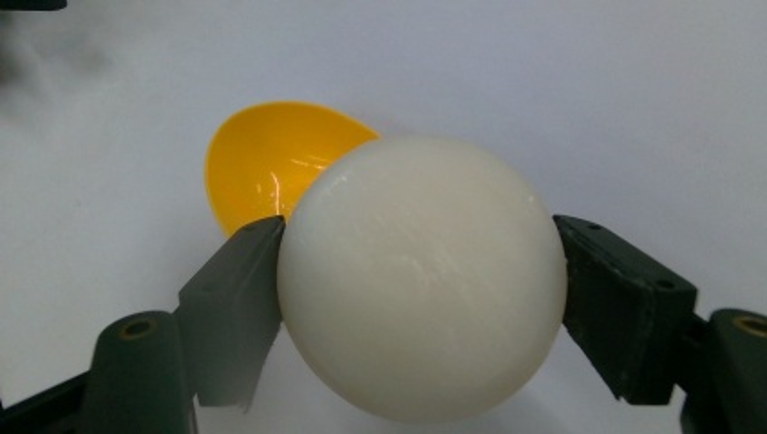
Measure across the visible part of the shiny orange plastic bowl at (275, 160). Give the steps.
Physical size ≈ 6.8 cm
Opposite edges: (212, 208), (325, 107)
Apparent size = √((325 − 212)² + (208 − 107)²) = 152 px
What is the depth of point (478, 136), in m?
0.23
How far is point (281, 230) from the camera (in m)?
0.09
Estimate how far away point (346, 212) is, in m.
0.08
